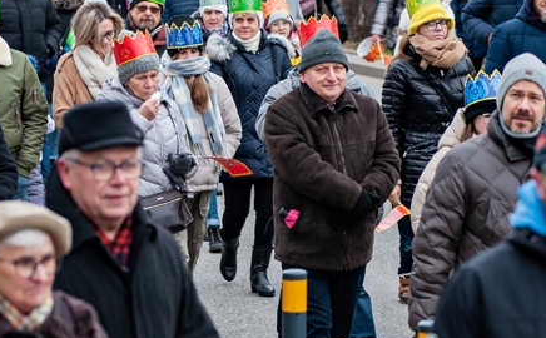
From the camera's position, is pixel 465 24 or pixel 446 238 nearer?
pixel 446 238

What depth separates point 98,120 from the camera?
7.74 m

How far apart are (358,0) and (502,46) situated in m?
26.1

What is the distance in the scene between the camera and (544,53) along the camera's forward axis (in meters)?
18.3

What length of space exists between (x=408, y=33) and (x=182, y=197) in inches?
95.5

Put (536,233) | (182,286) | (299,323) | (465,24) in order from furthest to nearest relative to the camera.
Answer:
1. (465,24)
2. (299,323)
3. (182,286)
4. (536,233)

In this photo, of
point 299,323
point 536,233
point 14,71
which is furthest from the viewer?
point 14,71

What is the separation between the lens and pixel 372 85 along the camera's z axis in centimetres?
3734

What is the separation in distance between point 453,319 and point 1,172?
21.7 ft

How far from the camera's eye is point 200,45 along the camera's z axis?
17.2 meters

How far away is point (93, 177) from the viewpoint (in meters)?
7.68

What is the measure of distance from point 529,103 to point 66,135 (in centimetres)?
326

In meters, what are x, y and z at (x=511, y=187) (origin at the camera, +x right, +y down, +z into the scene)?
(0.86, 0.07, 10.54)

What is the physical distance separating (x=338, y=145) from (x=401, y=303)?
4.29m

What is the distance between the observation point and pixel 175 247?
8100 millimetres

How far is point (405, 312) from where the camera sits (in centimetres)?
1744

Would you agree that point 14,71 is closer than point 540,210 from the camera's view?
No

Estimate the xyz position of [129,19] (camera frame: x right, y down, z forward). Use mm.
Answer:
(-1138, -1188, 23179)

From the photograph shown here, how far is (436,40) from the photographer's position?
1632 cm

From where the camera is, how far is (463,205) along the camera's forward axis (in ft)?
34.9

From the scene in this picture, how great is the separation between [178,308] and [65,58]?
10.6 m

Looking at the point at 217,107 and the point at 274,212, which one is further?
the point at 217,107

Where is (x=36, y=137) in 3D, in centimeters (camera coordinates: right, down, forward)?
(-130, -18, 1606)
